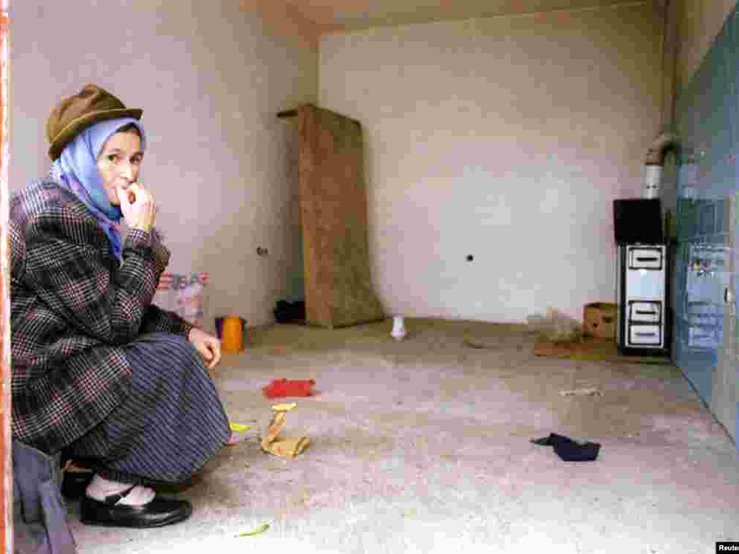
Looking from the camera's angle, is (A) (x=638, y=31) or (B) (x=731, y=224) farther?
(A) (x=638, y=31)

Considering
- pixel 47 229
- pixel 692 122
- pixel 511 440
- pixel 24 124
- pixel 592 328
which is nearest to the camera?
pixel 47 229

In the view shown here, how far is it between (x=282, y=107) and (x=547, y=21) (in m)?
2.31

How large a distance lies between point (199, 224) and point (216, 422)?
308 centimetres

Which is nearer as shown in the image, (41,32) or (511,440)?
(511,440)

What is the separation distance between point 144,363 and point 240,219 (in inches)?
140

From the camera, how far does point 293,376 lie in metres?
3.59

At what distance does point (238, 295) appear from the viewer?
5112mm

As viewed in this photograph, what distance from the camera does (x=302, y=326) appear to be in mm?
5378

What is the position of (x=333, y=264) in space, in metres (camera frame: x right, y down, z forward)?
(-0.29, -0.11, 5.55)

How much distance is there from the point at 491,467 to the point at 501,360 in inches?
76.7

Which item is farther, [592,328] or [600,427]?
[592,328]

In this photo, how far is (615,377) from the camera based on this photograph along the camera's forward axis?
11.8 feet

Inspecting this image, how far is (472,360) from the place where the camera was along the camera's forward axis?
4.09 m

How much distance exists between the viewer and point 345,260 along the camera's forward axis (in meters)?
5.74

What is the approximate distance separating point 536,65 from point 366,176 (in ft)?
5.77

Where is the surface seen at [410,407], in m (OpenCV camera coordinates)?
(0.18, 0.56, 2.95)

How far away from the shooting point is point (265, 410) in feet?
9.41

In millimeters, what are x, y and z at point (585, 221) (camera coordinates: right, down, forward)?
(1785, -461, 5623)

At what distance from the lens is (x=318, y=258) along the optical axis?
17.6 ft

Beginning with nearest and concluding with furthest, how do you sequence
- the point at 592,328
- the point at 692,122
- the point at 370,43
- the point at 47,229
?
the point at 47,229, the point at 692,122, the point at 592,328, the point at 370,43

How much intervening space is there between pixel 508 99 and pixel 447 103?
0.53 metres

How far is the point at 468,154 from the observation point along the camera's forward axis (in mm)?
5946
